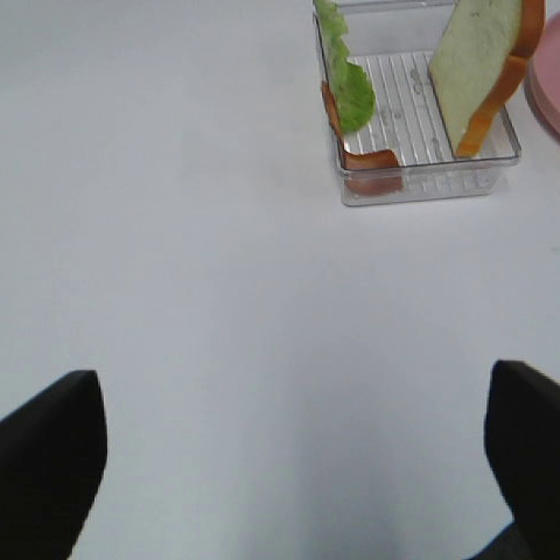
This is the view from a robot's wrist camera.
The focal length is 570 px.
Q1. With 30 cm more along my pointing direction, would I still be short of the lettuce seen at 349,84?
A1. yes

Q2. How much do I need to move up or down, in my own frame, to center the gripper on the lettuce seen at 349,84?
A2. up 3.3 cm

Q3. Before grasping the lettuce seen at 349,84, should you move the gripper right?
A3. yes

